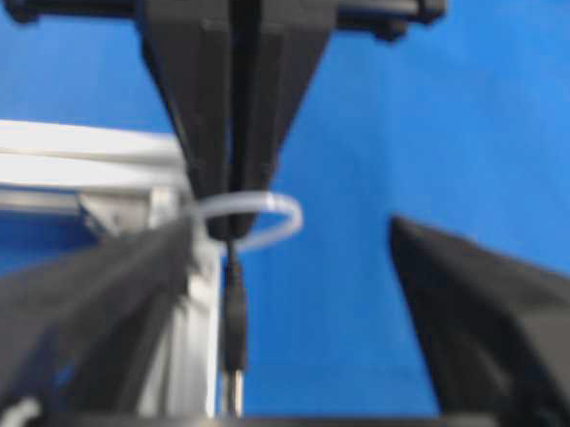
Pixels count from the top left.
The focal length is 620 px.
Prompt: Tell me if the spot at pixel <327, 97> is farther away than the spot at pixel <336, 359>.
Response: yes

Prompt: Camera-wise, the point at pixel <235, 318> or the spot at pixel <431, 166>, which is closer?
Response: point at pixel <235, 318>

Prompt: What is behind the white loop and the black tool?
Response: A plain blue surface is behind them.

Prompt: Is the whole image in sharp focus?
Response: No, the image is soft overall, and the dark shapes near the lower left and right are especially blurry.

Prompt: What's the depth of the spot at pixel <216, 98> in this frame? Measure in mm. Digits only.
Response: 184

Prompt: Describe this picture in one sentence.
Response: A black gripper-like tool reaches down to a small white loop, with white bar-like parts on the left, a blue surface behind, and blurry dark shapes at the lower edges.

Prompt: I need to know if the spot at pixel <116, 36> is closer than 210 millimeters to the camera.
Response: no

